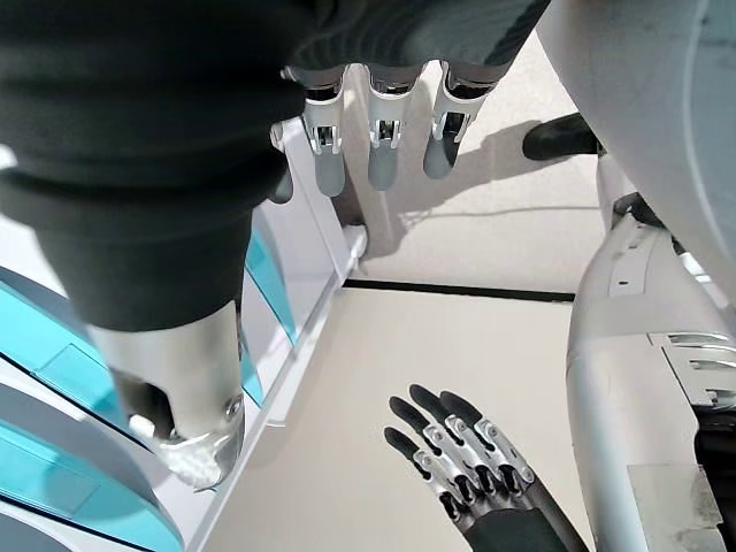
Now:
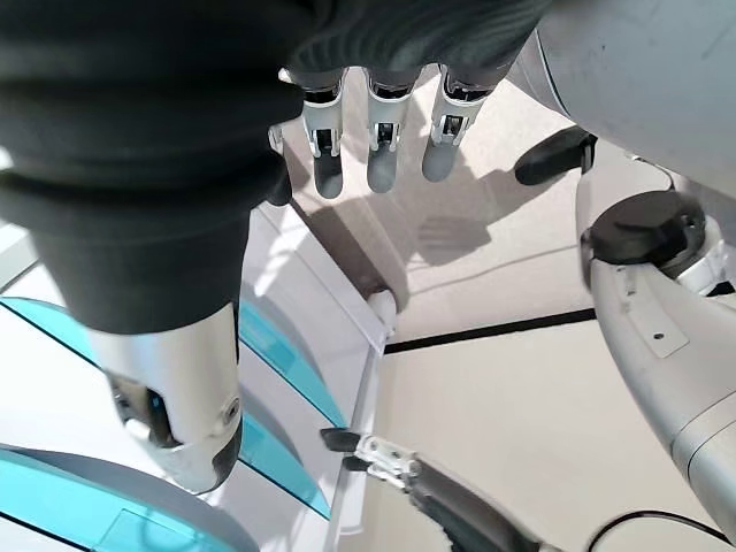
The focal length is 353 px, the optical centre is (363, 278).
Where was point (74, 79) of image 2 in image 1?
on the gripper
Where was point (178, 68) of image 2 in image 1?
on the gripper
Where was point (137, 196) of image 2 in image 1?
on the gripper
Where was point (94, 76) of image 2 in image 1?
on the gripper
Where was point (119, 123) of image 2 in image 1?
on the gripper
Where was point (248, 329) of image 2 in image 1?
hidden
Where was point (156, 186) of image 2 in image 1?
on the gripper
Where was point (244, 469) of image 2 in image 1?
hidden
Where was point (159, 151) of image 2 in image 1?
on the gripper
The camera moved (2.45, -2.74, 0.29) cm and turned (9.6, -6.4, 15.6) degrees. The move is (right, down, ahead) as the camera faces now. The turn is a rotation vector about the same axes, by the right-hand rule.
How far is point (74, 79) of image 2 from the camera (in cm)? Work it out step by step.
Same point in image 1: it moves with the camera, so can't triangulate
Estimated depth ≈ 4.1 cm
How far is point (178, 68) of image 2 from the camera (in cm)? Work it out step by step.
Same point in image 1: it moves with the camera, so can't triangulate
Estimated depth ≈ 4.4 cm
